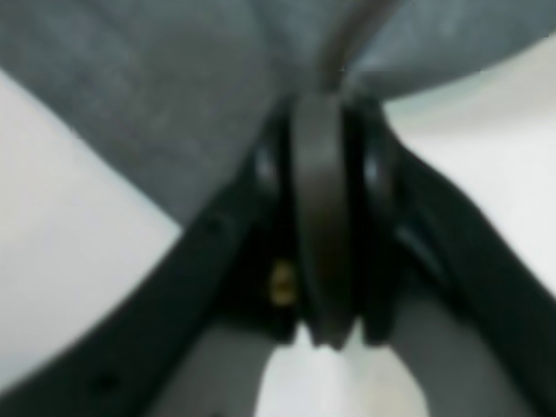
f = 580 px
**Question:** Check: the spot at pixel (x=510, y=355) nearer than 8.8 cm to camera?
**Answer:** Yes.

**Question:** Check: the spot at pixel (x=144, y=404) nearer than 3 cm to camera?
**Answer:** No.

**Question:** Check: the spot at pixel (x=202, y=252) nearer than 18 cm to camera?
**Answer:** Yes.

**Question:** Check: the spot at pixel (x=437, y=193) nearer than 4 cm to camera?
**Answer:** No.

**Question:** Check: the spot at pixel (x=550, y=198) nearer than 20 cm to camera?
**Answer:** Yes.

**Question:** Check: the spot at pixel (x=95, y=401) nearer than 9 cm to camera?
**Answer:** Yes.

